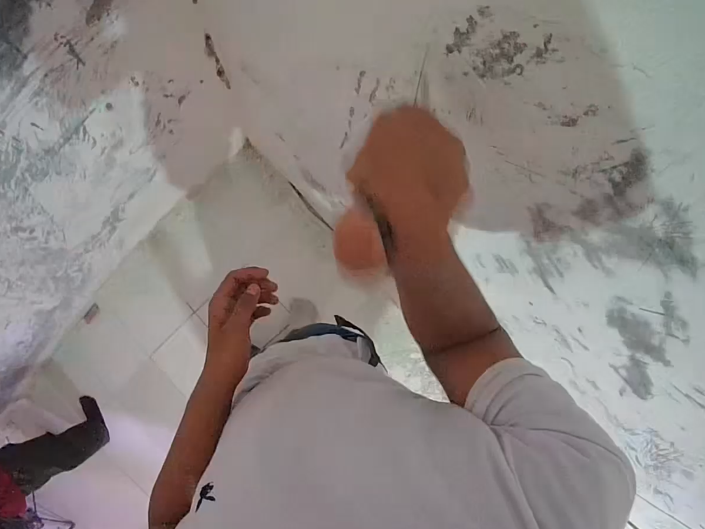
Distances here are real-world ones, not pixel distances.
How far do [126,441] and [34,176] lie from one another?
1.266m

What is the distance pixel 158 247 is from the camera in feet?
4.281

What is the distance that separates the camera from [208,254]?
4.428 feet

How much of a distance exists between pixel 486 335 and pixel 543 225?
0.137 meters

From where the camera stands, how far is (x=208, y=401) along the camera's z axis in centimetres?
37.2

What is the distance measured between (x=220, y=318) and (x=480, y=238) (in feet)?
1.175

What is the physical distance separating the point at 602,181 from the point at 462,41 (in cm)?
15.7

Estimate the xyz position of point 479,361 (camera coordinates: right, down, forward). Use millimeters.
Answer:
(139, 103, 368)

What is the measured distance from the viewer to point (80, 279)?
3.438 feet

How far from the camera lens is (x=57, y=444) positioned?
109.3 centimetres

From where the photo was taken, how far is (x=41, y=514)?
98.8 cm

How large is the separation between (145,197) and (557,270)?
115.5 cm

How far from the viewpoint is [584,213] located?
0.916 feet

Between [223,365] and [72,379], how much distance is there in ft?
4.778

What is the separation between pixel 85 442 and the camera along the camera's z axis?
115.7 cm

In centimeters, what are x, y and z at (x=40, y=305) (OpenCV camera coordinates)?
(-103.9, 11.0, 87.1)

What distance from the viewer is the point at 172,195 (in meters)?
1.225

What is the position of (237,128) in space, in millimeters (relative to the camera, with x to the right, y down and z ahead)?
(-417, -516, 1237)
